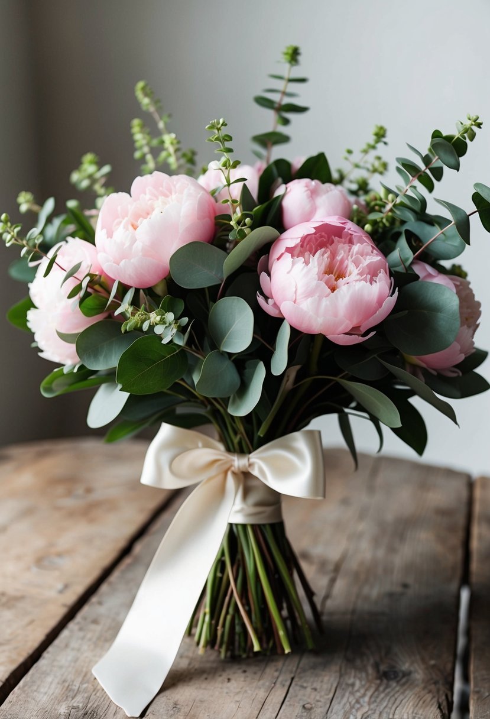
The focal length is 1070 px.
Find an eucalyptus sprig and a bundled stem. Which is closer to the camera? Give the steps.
Eucalyptus sprig: at (226, 169), depth ≈ 94.7 cm
Bundled stem: at (253, 595), depth ≈ 104.2 cm
Compare the depths: 94.7 < 104.2
Closer: eucalyptus sprig
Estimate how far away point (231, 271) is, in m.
0.93
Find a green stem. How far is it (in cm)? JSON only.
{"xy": [269, 592], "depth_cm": 104.0}
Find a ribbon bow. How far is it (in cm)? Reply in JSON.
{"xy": [197, 542], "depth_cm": 104.3}
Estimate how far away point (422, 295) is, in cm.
94.7
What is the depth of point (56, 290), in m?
0.96
